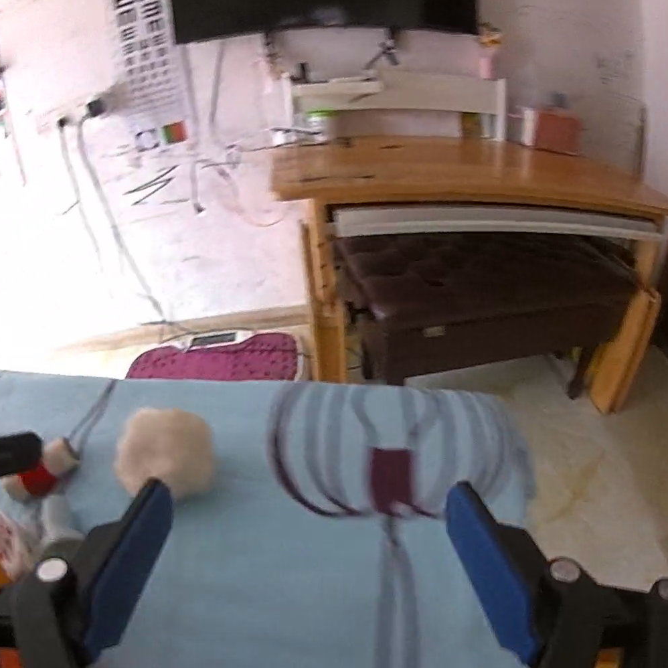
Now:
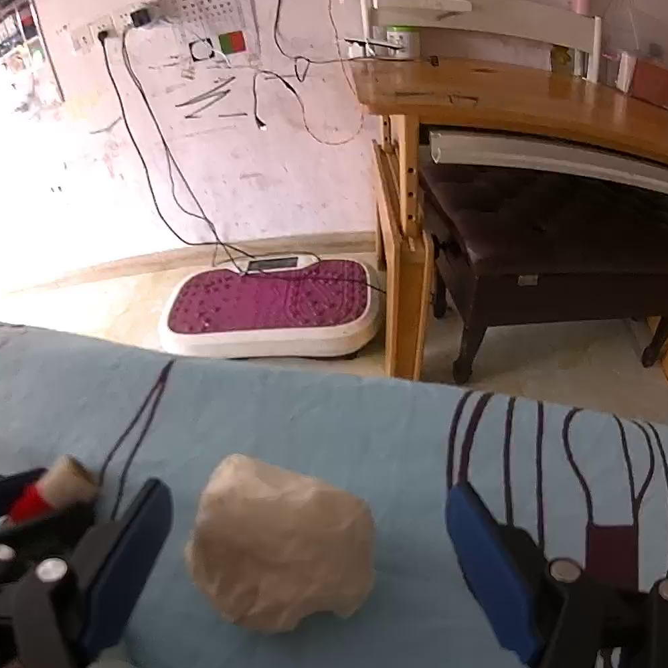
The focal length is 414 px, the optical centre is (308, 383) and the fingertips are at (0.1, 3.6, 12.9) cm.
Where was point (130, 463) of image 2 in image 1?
[87, 441]
